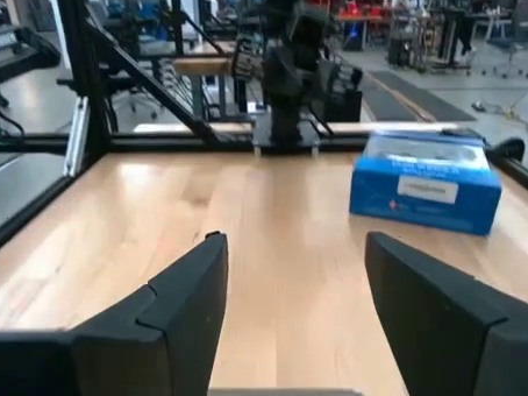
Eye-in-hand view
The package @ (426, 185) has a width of 167 mm.
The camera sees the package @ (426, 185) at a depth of 451 mm.
